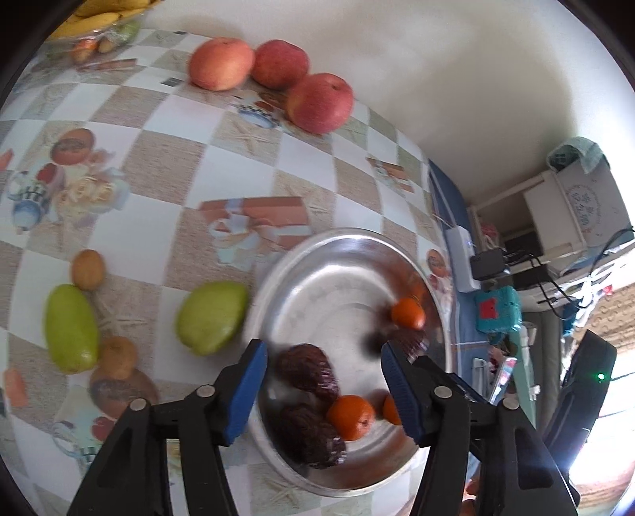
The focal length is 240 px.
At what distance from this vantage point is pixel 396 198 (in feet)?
1.003

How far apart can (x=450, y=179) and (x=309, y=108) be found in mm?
447

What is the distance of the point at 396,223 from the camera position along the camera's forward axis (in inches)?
11.12

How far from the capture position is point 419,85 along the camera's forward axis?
0.298 meters

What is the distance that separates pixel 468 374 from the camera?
343 mm

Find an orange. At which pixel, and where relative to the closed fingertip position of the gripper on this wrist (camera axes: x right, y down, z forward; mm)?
(351,417), offset (23, 67, 29)

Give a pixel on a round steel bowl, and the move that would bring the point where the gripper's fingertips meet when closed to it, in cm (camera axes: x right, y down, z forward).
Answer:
(302, 278), offset (-1.5, -3.6, 5.9)

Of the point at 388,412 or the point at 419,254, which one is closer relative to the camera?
the point at 388,412

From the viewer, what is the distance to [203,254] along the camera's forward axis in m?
0.159

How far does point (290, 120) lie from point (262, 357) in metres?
0.259

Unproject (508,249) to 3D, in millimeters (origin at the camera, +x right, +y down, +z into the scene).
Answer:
(686, -110, 698)

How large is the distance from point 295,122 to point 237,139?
8.2 centimetres

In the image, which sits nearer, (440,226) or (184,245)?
(184,245)

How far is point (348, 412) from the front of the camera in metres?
0.162

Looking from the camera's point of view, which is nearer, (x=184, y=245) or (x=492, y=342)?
(x=184, y=245)

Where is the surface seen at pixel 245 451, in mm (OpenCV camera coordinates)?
(-54, 124, 137)

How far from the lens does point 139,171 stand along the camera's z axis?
0.136m

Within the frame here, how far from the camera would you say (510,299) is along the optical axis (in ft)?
1.122

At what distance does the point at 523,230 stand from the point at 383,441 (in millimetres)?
864
